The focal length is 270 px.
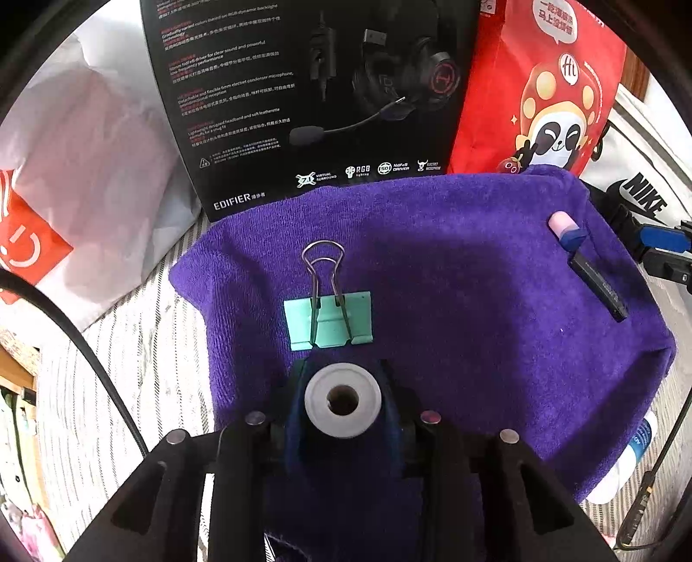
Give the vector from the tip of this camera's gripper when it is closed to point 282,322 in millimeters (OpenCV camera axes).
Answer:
(-29, -23, 3)

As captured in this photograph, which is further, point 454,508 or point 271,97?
point 271,97

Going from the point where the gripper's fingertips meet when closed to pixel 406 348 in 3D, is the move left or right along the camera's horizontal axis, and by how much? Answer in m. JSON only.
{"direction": "right", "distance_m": 0.034}

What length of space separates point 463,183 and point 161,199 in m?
0.212

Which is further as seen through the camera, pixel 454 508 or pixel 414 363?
pixel 414 363

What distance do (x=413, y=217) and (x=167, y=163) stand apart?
0.172 metres

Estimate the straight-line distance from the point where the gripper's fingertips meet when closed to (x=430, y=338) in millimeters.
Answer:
50

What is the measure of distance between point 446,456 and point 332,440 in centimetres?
6.4

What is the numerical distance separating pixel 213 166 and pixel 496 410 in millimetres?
225

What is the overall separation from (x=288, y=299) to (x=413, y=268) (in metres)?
0.076

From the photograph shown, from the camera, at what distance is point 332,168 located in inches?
7.04

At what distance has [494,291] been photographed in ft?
0.487

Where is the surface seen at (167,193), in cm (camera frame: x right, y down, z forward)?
(-12.3, -7.5, 14.8)

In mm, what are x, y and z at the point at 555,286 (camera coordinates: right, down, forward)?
(161, -10, 151)

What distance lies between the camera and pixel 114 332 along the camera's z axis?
14.1 centimetres

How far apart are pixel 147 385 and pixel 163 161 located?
146 millimetres

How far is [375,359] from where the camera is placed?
0.425 feet

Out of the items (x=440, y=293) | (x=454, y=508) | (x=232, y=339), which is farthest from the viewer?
(x=440, y=293)

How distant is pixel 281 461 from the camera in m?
0.065

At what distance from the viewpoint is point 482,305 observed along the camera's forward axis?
144mm

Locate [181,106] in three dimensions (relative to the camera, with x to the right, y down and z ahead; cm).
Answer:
(-9.2, -11.2, 10.3)

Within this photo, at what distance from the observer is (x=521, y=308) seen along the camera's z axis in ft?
0.468

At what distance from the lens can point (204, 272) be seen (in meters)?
0.121

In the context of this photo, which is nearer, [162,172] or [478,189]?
[162,172]

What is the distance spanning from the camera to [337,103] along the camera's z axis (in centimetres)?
13.5

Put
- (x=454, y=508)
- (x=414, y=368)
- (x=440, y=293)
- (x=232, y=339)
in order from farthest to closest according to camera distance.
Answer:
(x=440, y=293), (x=414, y=368), (x=232, y=339), (x=454, y=508)

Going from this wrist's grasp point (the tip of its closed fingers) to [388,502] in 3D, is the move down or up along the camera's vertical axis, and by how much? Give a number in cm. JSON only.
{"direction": "down", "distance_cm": 5.8}
